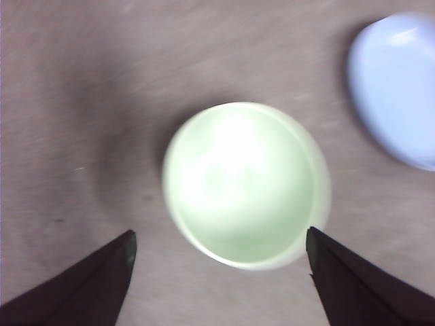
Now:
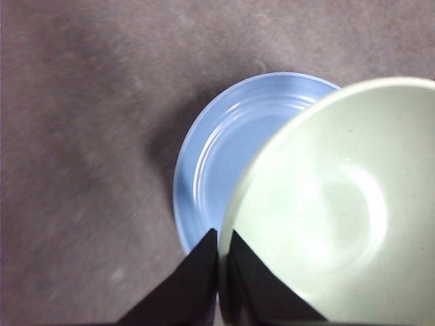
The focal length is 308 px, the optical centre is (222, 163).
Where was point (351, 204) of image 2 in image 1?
out of view
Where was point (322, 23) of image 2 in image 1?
out of view
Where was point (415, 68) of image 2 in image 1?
out of view
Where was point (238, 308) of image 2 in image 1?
on the gripper
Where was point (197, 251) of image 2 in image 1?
on the gripper
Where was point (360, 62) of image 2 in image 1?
out of view
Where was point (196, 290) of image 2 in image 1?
on the gripper
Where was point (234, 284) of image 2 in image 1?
on the gripper
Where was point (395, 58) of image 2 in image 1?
out of view
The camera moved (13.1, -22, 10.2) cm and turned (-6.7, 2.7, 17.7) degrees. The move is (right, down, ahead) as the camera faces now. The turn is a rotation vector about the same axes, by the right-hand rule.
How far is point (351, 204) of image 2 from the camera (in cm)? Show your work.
Same point in image 1: out of view, so can't triangulate
Depth by eye ~ 15.9 cm
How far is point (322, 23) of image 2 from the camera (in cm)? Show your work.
Same point in image 1: out of view, so can't triangulate
Depth by eye ~ 31.1 cm
